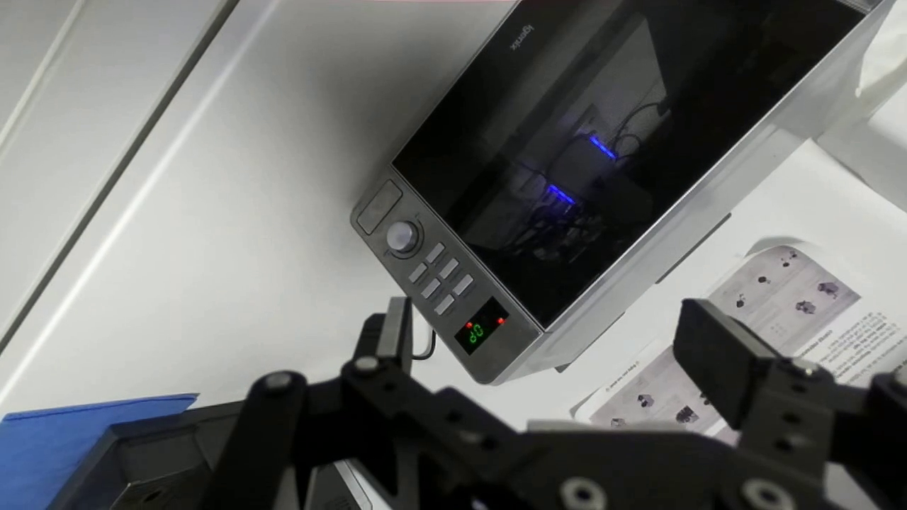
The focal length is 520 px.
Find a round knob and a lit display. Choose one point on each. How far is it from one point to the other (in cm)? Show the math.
Round knob: pixel (402, 237), depth ≈ 48.4 cm
Lit display: pixel (481, 326), depth ≈ 44.5 cm
Offset across the image ≈ 10.6 cm
Depth offset = 48.4 - 44.5 = 3.9 cm
Straight-line distance = √(offset across the image² + depth offset²) = √(10.6² + 3.9²) = 11.3 cm
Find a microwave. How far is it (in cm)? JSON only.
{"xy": [567, 163], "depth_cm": 44.3}
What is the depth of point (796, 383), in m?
0.117
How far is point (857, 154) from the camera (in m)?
0.628
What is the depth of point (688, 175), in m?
0.405
